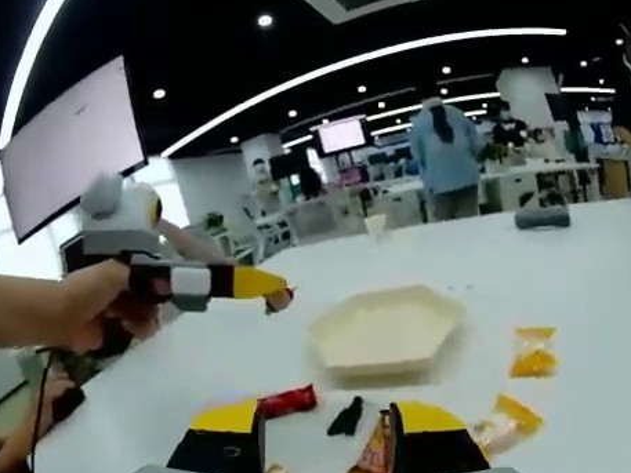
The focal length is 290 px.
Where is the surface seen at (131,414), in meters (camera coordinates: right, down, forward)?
(-0.285, 0.258, 0.316)

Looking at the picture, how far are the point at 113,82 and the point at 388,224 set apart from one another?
2.495 metres

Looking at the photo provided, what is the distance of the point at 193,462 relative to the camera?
0.057 meters

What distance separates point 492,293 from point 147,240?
1.528ft

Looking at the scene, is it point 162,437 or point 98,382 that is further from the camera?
point 98,382

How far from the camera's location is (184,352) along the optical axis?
1.635 feet

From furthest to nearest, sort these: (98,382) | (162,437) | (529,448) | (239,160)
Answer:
(239,160)
(98,382)
(162,437)
(529,448)

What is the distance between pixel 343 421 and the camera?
0.775 ft

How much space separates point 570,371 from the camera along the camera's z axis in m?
0.184

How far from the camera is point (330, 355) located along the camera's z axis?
1.183ft

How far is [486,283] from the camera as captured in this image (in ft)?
1.425

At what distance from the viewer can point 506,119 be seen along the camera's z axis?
3.109m

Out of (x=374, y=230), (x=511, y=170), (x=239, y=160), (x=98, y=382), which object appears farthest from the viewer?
(x=239, y=160)

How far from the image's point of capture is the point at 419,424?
6.8cm

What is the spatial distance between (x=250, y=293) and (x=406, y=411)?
17.3 centimetres

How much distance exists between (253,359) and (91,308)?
0.928 ft

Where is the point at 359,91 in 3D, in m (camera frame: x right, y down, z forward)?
(0.809, -2.812, 5.100)

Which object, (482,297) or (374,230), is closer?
(482,297)

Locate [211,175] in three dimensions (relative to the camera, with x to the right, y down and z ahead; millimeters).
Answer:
(-1977, -1193, 5291)

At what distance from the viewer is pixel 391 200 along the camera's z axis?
2.668 meters

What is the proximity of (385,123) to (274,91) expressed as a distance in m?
2.489

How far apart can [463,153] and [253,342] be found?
78.05 inches

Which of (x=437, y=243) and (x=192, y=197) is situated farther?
(x=192, y=197)
